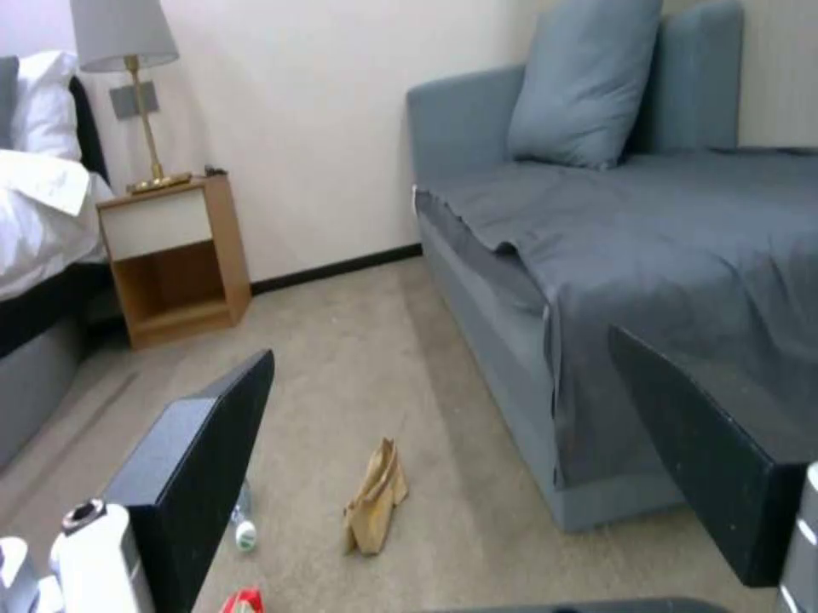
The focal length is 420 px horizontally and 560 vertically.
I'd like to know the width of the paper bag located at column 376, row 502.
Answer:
Width-wise, the paper bag located at column 376, row 502 comes in at 70 millimeters.
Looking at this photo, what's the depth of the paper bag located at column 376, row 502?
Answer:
The camera sees the paper bag located at column 376, row 502 at a depth of 708 millimeters.
